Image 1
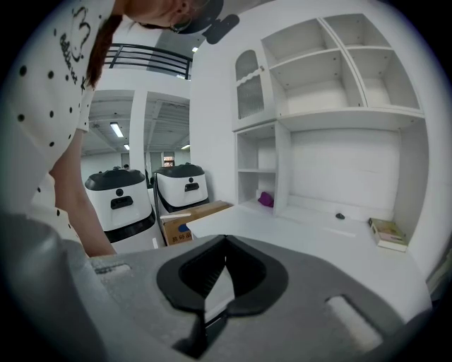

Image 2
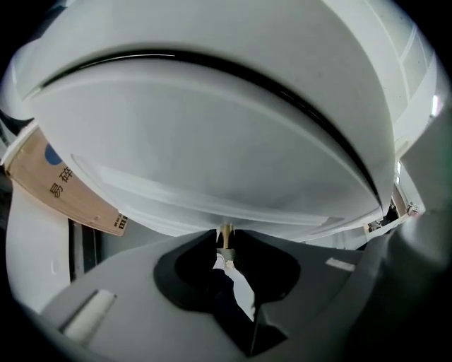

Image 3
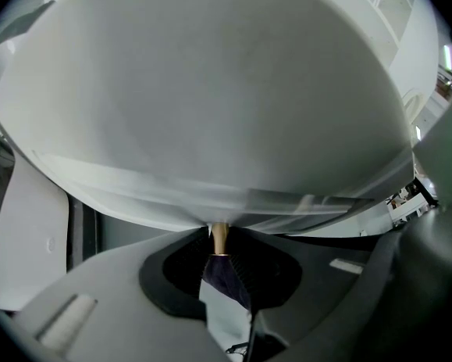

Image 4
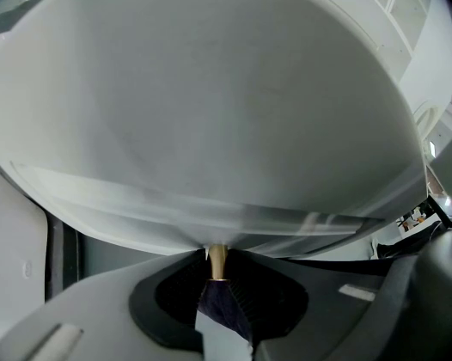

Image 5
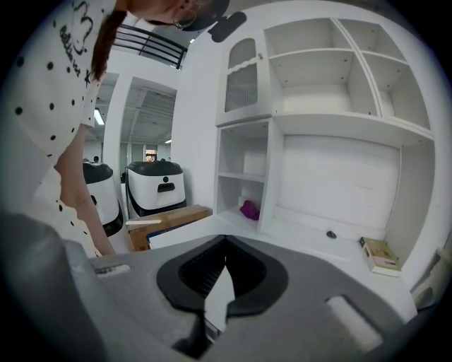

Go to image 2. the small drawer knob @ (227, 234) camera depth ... 92 mm
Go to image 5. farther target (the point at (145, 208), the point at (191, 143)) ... The point at (191, 143)
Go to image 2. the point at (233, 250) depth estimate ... 92 mm
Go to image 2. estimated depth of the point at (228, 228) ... 95 mm
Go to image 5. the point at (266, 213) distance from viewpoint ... 451 mm
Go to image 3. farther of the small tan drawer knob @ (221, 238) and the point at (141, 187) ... The small tan drawer knob @ (221, 238)
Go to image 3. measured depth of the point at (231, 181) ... 64 mm
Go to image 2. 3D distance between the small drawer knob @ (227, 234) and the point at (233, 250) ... 19 mm
